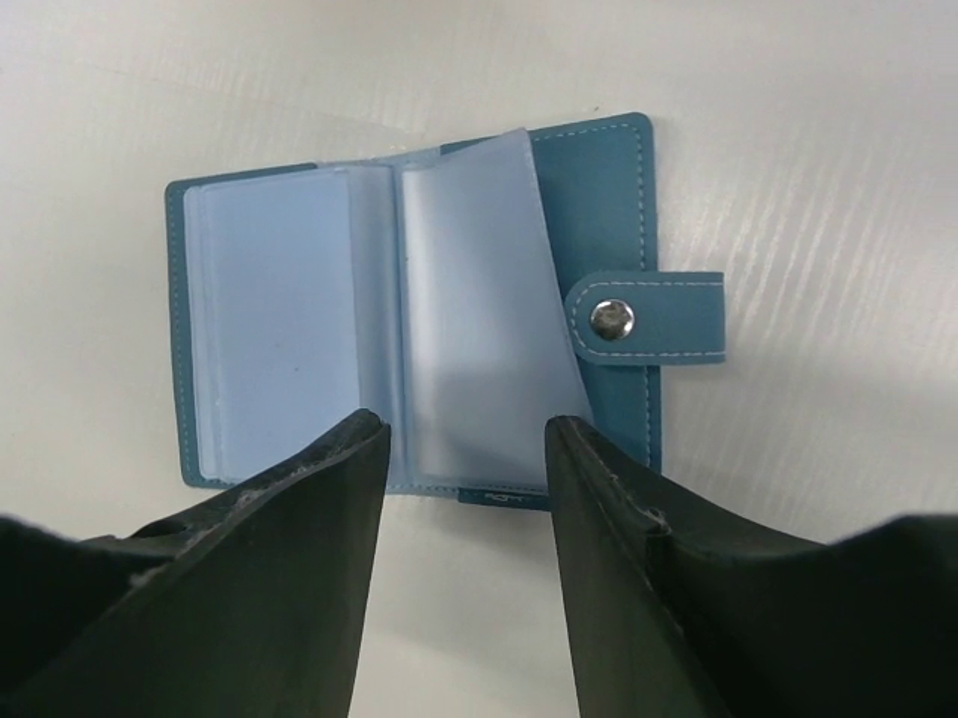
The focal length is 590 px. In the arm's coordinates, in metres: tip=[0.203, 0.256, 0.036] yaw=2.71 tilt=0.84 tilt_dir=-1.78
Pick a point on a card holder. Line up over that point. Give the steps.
Card holder: at (416, 287)
Spot straight below the gripper: (479, 429)
Error right in the picture: about -0.018 m
Error up in the picture: about 0.038 m
Picture right, in the arm's axes = (cos(yaw), sin(yaw)) = (cos(2.71), sin(2.71)) = (-0.908, 0.418)
Picture up, in the arm's axes = (-sin(yaw), cos(yaw)) = (-0.418, -0.908)
Move = error right * picture right + error up * picture up = -0.018 * (-0.908, 0.418) + 0.038 * (-0.418, -0.908) = (0.000, -0.042) m
New position = tip + move = (0.203, 0.256) + (0.000, -0.042) = (0.203, 0.214) m
Length of the move = sqrt(0.000^2 + (-0.042)^2) = 0.042 m
Already lined up (within 0.02 m)? 0.042 >= 0.02, so no
